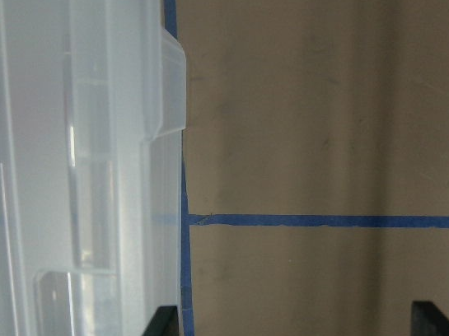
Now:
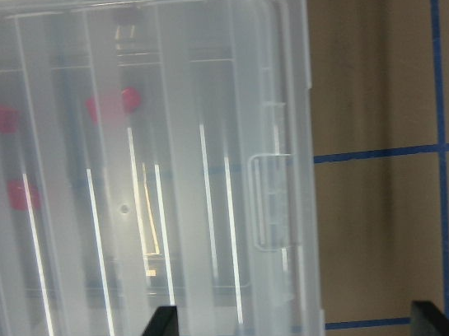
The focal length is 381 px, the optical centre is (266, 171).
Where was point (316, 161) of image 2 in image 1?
[266, 223]
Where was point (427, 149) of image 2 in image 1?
[446, 223]
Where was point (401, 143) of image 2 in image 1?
[404, 209]
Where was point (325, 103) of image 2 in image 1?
[287, 134]
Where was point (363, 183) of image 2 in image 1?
[338, 263]
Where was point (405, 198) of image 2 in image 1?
[402, 294]
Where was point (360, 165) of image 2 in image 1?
[335, 235]
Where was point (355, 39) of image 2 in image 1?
[344, 36]
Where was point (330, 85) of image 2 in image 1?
[298, 107]
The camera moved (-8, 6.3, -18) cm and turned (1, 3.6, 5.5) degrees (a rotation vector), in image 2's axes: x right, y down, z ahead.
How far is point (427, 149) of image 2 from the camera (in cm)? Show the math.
Same point in image 1: (446, 223)
Lens distortion: small
Corrected for the turn = (446, 223) rotated by (-1, -3.6, -5.5) degrees = (422, 212)
Disparity in y = 212 - 149 = 63 px
Pixels from centre = 212 - 171 = 41 px
Depth = (focal length * move down - pixels from centre * move ahead) / disparity = (381 * 6.3 - 41 * (-18)) / 63 = (2400.3 - (-738)) / 63 = 3138.3 / 63 = 49.8 cm
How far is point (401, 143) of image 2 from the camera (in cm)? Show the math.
Same point in image 1: (404, 209)
Lens distortion: small
Corrected for the turn = (404, 209) rotated by (-1, -3.6, -5.5) degrees = (381, 203)
Disparity in y = 203 - 143 = 60 px
Pixels from centre = 203 - 171 = 32 px
Depth = (focal length * move down - pixels from centre * move ahead) / disparity = (381 * 6.3 - 32 * (-18)) / 60 = (2400.3 - (-576)) / 60 = 2976.3 / 60 = 49.6 cm
